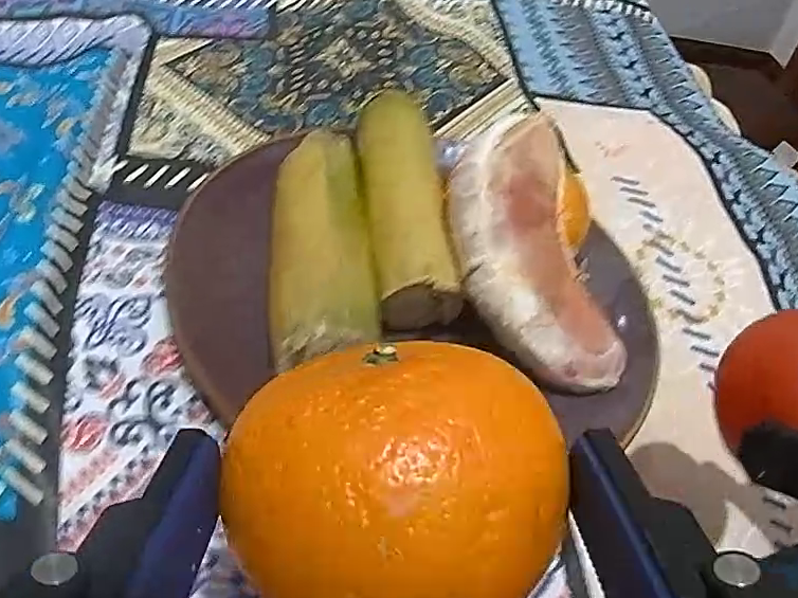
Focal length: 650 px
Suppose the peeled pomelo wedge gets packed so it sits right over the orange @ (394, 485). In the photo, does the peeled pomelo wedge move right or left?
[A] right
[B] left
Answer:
[B] left
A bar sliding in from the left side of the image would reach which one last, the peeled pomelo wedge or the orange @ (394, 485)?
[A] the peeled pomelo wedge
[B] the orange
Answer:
[A] the peeled pomelo wedge
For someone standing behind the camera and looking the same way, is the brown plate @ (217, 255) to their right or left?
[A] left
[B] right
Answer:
[A] left
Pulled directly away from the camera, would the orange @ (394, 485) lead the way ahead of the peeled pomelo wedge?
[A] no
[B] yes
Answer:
[A] no
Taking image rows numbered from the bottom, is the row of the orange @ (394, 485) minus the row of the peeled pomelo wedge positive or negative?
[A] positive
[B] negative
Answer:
[B] negative
